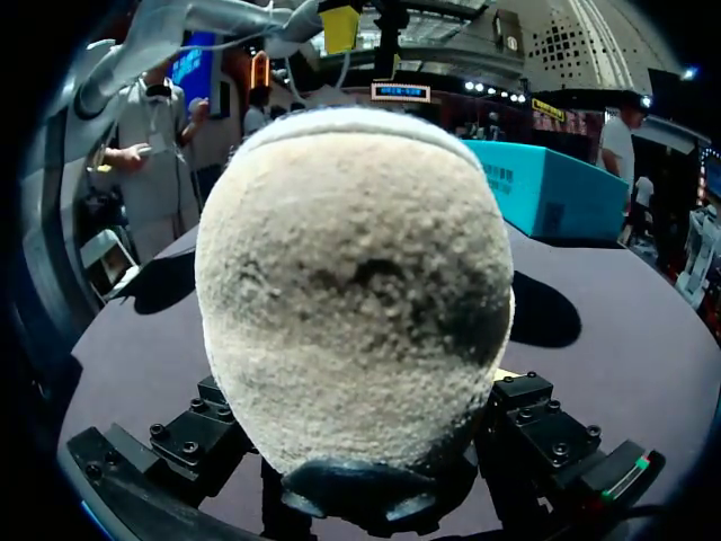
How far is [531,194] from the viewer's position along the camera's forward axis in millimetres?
289

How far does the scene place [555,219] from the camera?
0.29 metres

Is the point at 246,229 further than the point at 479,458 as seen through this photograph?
No

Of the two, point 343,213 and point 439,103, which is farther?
point 439,103

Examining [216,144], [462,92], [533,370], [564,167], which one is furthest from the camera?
[462,92]

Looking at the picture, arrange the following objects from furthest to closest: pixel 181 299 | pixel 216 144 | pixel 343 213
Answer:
pixel 216 144
pixel 181 299
pixel 343 213

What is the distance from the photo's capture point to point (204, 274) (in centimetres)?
4.2

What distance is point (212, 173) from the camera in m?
2.01

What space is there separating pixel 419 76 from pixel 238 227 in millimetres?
6219

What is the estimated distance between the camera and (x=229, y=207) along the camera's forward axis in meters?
0.04

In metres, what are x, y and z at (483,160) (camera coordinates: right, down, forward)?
(0.222, -0.241, 0.413)

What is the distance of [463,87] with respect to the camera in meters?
3.80

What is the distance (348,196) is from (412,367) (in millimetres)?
35

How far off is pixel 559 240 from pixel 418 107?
5.58 m

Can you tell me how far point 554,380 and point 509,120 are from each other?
5671mm

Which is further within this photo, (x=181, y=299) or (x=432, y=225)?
(x=181, y=299)

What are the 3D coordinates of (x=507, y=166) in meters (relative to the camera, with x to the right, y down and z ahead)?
(0.229, -0.194, 0.337)

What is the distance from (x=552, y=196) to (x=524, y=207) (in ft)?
0.18

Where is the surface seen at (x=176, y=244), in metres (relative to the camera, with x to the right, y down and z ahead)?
(-0.390, -0.065, 0.338)

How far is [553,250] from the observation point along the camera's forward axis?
0.891ft

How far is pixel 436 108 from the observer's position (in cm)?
421.7

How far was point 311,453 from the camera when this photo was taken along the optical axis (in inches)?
1.80

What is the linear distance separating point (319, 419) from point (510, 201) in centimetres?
42.0
